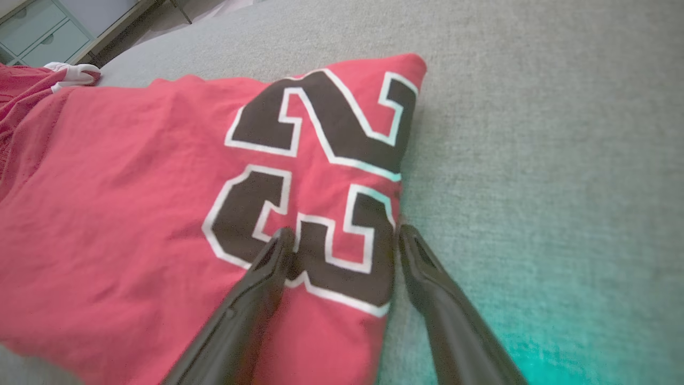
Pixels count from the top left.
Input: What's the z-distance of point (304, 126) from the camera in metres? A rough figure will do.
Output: 0.10 metres
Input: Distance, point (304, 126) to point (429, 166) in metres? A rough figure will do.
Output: 0.05 metres
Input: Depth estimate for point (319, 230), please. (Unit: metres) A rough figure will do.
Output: 0.10 metres
